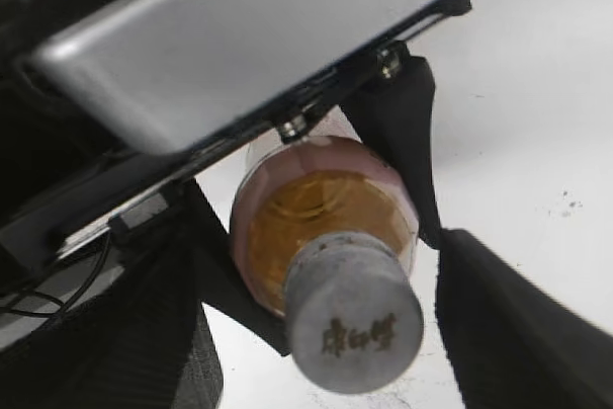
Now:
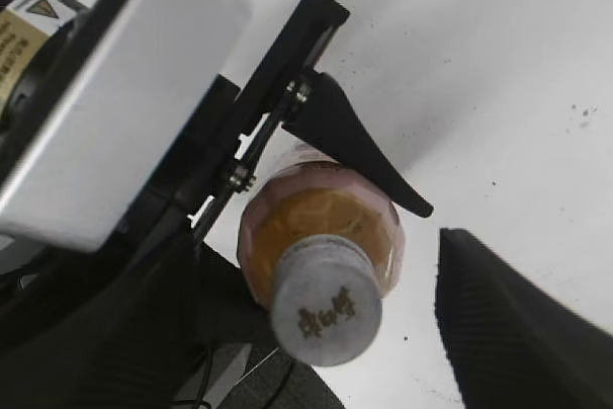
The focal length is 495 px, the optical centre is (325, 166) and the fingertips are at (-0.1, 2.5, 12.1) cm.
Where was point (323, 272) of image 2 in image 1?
[378, 288]
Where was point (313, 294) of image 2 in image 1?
[356, 307]
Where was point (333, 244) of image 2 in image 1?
[386, 254]
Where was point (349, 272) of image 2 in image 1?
[407, 301]
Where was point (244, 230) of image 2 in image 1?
[258, 184]
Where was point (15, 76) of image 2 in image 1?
out of view
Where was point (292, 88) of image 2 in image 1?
[383, 58]
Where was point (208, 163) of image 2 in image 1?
[283, 102]
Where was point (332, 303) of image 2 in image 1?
[372, 326]
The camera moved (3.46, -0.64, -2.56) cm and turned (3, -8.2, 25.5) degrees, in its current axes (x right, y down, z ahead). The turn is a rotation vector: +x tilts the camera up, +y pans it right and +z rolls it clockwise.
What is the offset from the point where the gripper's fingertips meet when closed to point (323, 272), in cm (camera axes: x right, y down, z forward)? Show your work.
Match in image 1: (378, 288)
Lens distortion: small
With the camera's turn undone = (378, 288) rotated by (-3, 8.2, -25.5) degrees = (506, 267)
Shift in x = 506 - 323 = 183 px
Pixels from centre = 506 - 325 = 181 px
Depth = (focal length * move right - pixels from centre * move ahead) / shift = (495 * 3.46 - 181 * (-2.56)) / 183 = (1712.7 - (-463.36)) / 183 = 2176.06 / 183 = 11.9 cm
Right of the camera = (x - centre x) * depth / focal length = (323 - 325) * 11.9 / 495 = 0.0 cm
Down from the camera = (y - centre y) * depth / focal length = (272 - 166) * 11.9 / 495 = 2.5 cm
From the fingertips = (right, down, depth) - fingertips = (0.0, 2.5, 11.9) - (-0.1, 2.5, 12.1) = (0.1, 0.0, -0.2) cm
If I closed now, would that point be between the fingertips? yes
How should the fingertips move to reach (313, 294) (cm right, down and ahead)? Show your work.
Match in image 1: (356, 307)
Lens distortion: small
With the camera's turn undone = (356, 307) rotated by (-3, 8.2, -25.5) degrees = (494, 295)
Shift in x = 494 - 313 = 181 px
Pixels from centre = 494 - 325 = 169 px
Depth = (focal length * move right - pixels from centre * move ahead) / shift = (495 * 3.46 - 169 * (-2.56)) / 181 = (1712.7 - (-432.64)) / 181 = 2145.34 / 181 = 11.9 cm
Right of the camera = (x - centre x) * depth / focal length = (313 - 325) * 11.9 / 495 = -0.3 cm
Down from the camera = (y - centre y) * depth / focal length = (294 - 166) * 11.9 / 495 = 3.1 cm
From the fingertips = (right, down, depth) - fingertips = (-0.3, 3.1, 11.9) - (-0.1, 2.5, 12.1) = (-0.2, 0.6, -0.2) cm
If I closed now, would that point be between the fingertips? yes
